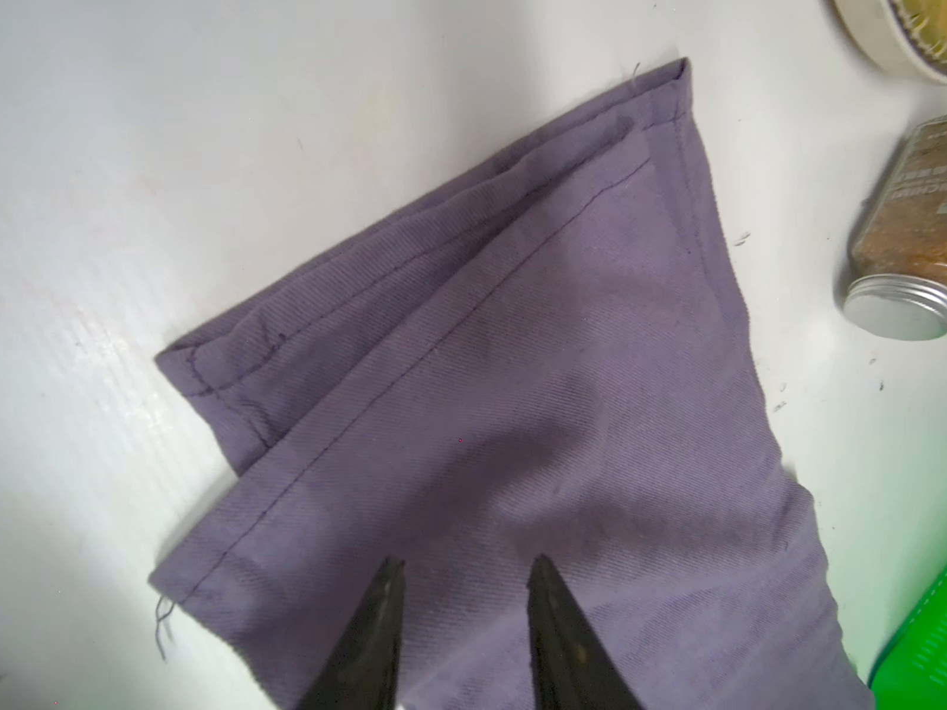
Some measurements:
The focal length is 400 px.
**Question:** After spinning the image half a turn, is the spice jar on the right-hand side?
**Answer:** No.

**Question:** If the robot kept only the left half of the image, would the spice jar still be visible?
**Answer:** No.

